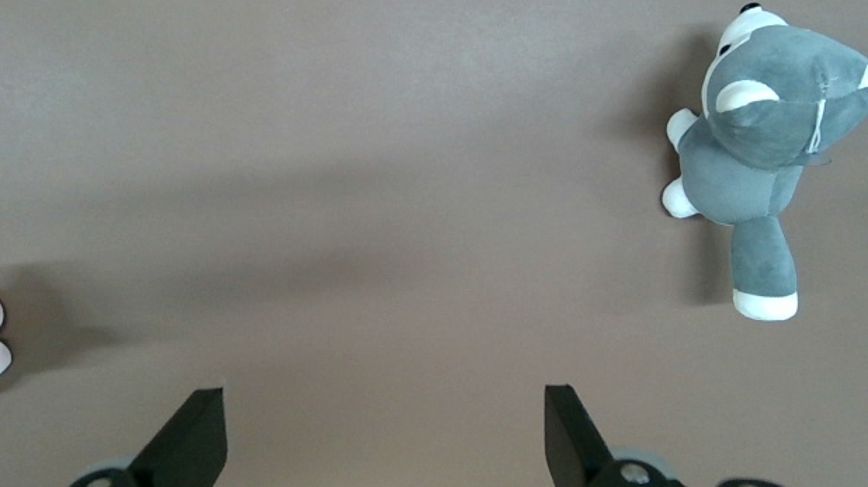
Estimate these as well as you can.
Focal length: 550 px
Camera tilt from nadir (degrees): 15
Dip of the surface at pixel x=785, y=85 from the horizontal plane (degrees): 16
